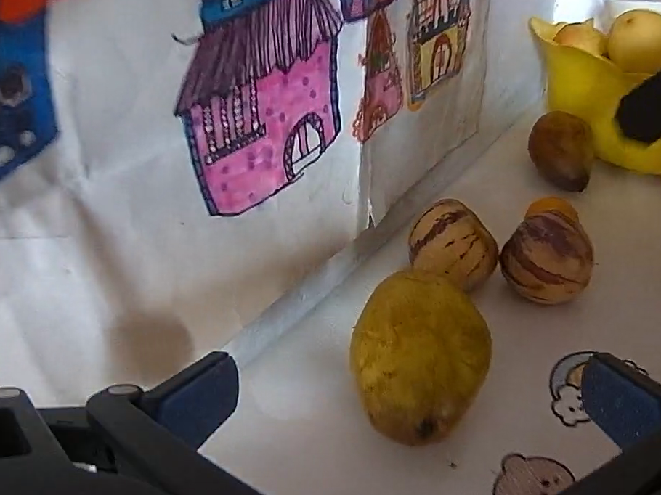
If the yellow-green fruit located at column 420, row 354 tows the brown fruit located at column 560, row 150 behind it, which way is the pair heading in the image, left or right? Left
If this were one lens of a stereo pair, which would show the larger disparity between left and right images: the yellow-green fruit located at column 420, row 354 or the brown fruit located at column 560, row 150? The yellow-green fruit
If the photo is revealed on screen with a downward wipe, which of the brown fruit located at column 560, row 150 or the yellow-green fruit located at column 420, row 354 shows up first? The brown fruit
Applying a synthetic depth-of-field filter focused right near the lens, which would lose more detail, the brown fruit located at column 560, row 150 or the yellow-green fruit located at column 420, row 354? The brown fruit
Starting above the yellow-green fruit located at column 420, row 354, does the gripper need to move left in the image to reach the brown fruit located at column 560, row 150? No
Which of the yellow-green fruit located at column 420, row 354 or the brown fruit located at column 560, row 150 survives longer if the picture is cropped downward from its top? The yellow-green fruit
